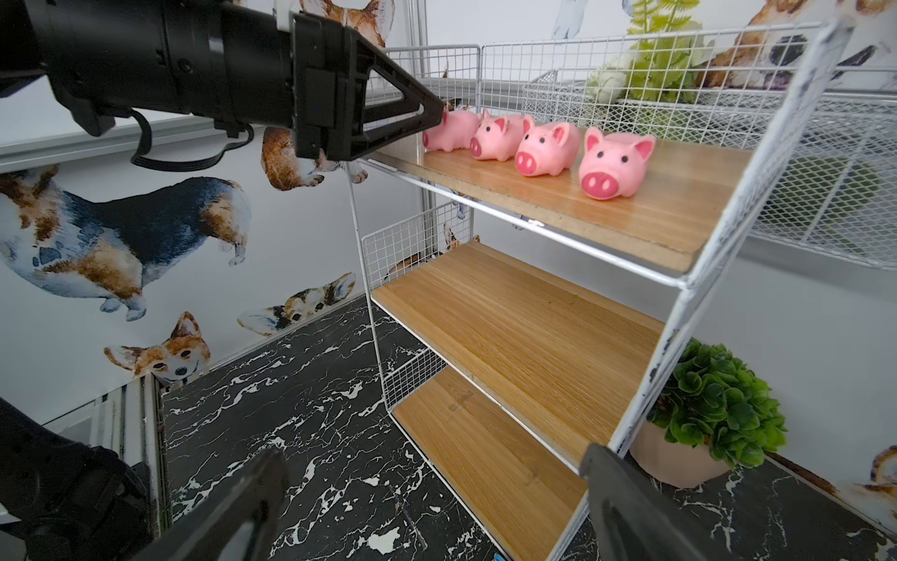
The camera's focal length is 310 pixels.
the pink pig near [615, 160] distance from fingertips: 0.155 m.
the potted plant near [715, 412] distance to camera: 0.336 m.
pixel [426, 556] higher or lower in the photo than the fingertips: Lower.
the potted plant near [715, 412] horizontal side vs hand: Right.
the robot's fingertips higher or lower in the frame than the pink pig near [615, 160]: Lower.
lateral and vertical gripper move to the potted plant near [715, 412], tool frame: 0.298 m to the right / 0.176 m down.
